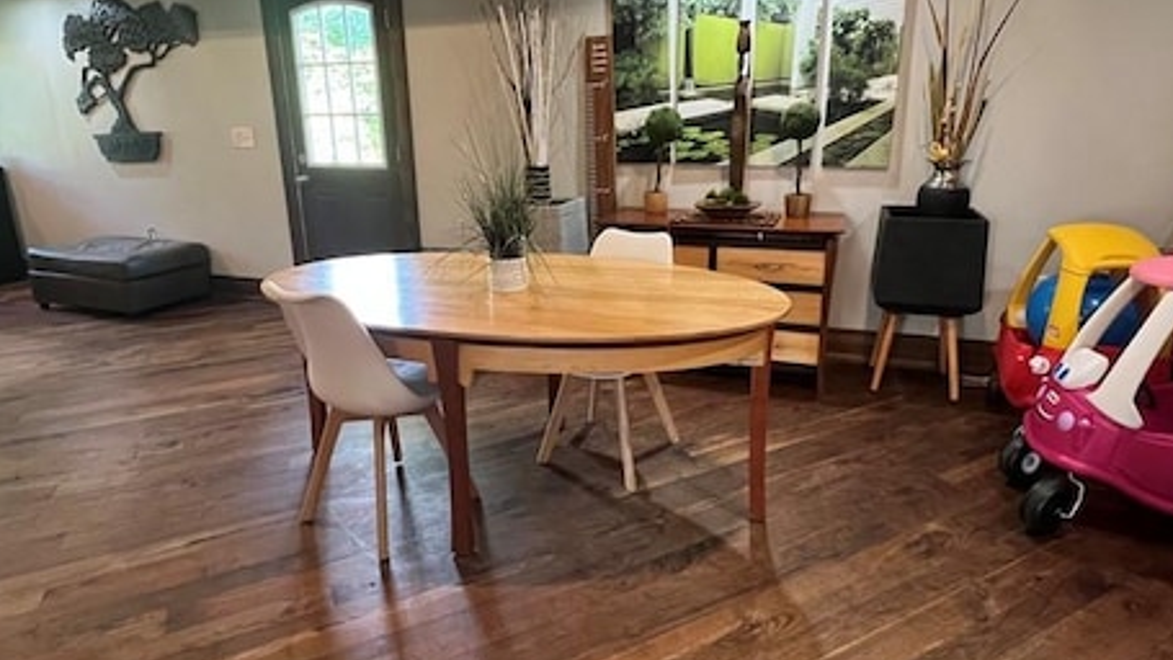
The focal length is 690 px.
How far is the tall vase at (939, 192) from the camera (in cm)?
309.4
